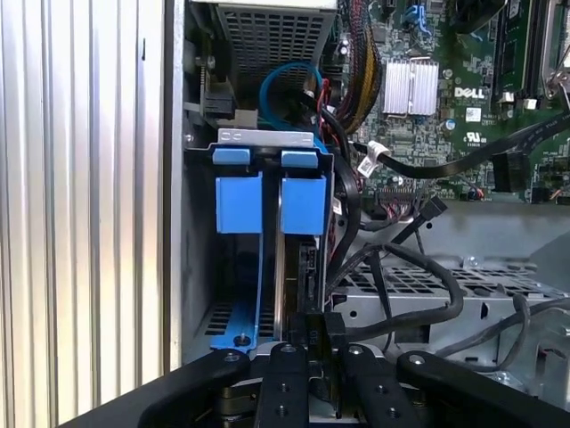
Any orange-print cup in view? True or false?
false
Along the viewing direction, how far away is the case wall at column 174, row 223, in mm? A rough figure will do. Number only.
151
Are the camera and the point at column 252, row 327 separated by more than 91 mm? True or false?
true
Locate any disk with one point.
column 303, row 206
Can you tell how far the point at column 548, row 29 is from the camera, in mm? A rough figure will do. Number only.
288
